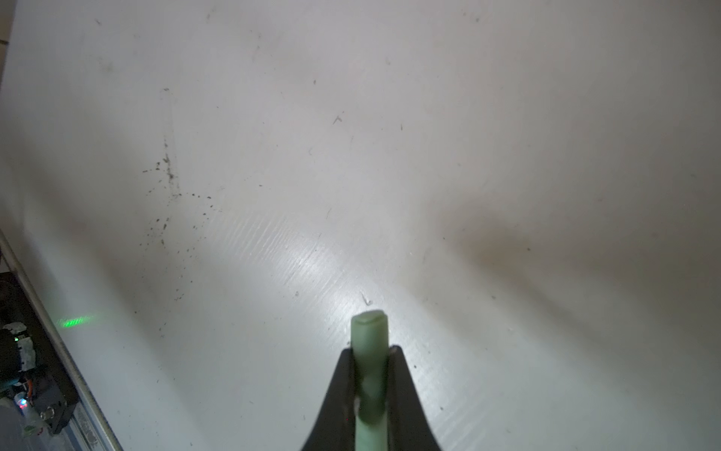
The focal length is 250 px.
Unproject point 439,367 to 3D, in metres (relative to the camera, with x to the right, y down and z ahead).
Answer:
(0.040, 0.079, 0.144)

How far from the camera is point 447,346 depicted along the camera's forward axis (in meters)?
0.142

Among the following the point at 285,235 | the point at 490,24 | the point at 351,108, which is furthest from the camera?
the point at 285,235

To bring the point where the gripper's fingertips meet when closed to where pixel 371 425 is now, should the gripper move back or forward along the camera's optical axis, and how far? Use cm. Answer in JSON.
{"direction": "back", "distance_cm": 3.2}

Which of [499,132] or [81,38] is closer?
[499,132]

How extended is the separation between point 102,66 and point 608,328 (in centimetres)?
42.9

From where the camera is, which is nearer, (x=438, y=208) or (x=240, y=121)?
(x=438, y=208)

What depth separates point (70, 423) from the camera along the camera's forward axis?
297 millimetres

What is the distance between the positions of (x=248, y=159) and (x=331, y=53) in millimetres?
90

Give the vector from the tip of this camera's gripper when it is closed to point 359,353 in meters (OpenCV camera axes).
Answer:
(-0.002, -0.009, -0.012)

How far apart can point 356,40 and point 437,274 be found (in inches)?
5.39

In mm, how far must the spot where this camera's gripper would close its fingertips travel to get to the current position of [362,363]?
14

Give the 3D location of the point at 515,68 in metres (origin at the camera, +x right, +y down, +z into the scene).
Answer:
(0.071, -0.069, 0.123)

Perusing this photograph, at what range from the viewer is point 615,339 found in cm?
11.6

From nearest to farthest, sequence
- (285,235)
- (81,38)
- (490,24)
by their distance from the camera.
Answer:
(490,24) → (285,235) → (81,38)

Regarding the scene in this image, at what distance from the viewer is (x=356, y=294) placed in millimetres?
160

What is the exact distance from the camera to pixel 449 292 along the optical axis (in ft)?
0.459

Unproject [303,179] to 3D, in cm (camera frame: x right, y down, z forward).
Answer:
(-4.4, -2.5, 16.9)

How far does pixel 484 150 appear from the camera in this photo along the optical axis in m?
0.130

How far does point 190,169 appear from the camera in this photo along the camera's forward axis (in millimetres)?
207

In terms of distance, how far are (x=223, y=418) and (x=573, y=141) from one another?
302 mm

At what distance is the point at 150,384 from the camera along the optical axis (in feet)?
0.796

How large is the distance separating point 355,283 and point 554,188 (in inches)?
4.59

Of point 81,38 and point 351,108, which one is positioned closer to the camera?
point 351,108

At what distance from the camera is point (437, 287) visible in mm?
142

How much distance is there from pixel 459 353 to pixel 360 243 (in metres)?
0.081

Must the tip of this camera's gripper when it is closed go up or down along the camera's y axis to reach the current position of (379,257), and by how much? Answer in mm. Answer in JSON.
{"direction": "up", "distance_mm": 29}
